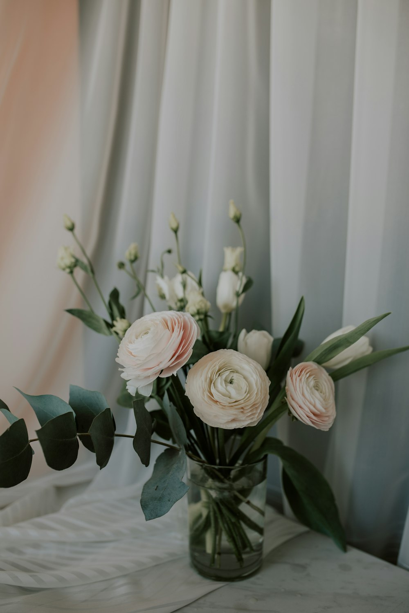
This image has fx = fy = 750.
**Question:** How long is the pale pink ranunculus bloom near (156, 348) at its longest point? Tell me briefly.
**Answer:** The length of the pale pink ranunculus bloom near (156, 348) is about 94 mm.

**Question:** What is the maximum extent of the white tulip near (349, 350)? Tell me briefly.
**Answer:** The maximum extent of the white tulip near (349, 350) is roughly 59 mm.

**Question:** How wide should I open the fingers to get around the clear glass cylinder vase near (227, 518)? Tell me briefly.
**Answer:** Width-wise, the clear glass cylinder vase near (227, 518) comes in at 83 mm.

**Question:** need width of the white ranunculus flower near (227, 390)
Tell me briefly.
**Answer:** To grasp the white ranunculus flower near (227, 390), the gripper must open about 84 mm.

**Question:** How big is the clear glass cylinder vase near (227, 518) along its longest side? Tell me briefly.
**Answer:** At full length, the clear glass cylinder vase near (227, 518) measures close to 127 mm.

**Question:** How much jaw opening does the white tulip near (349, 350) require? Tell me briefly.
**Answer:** The estimated width of the white tulip near (349, 350) is 38 mm.

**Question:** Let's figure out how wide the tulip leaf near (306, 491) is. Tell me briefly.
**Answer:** The breadth of the tulip leaf near (306, 491) is about 50 mm.

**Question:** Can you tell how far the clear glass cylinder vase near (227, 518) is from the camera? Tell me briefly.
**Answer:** The z-distance from the camera to the clear glass cylinder vase near (227, 518) is 822 mm.

